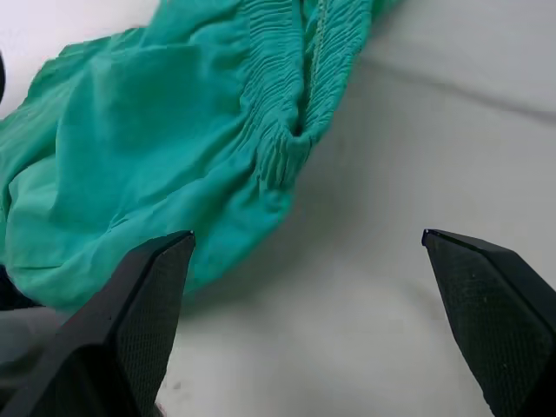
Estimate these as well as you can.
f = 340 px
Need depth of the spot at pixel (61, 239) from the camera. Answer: 14.8 cm
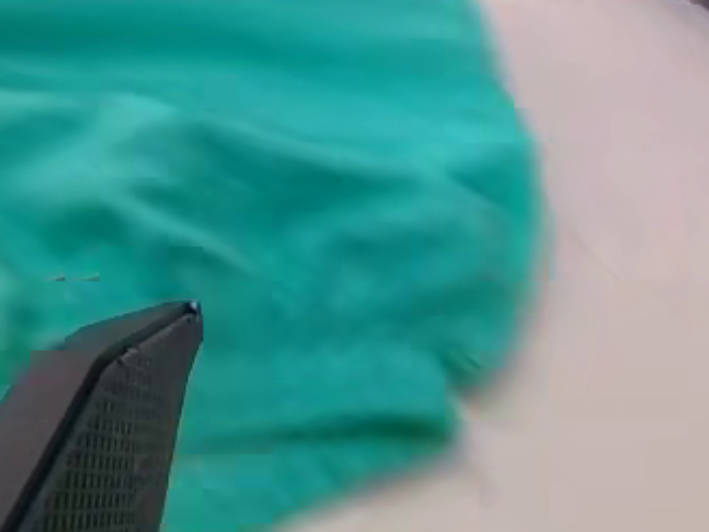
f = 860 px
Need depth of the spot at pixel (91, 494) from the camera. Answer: 7.3 cm
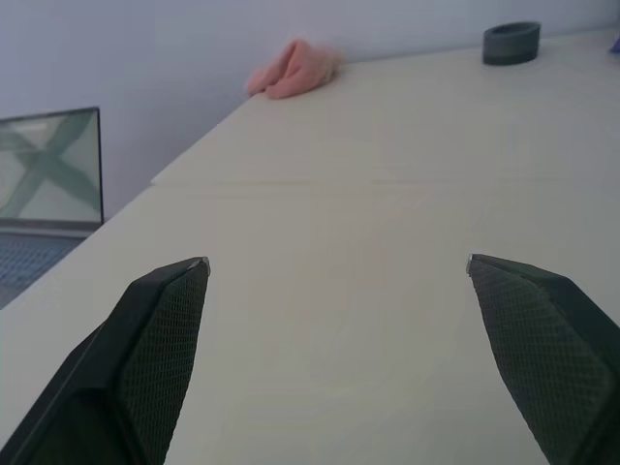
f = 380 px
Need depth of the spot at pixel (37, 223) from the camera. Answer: 74.3 cm
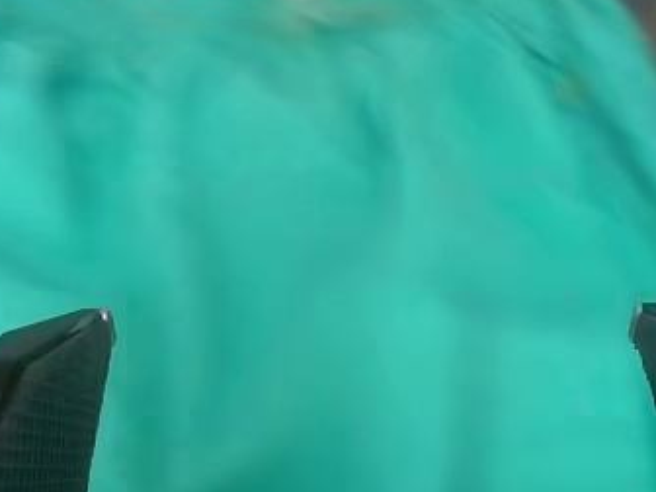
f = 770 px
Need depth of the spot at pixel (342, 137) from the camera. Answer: 23.8 cm
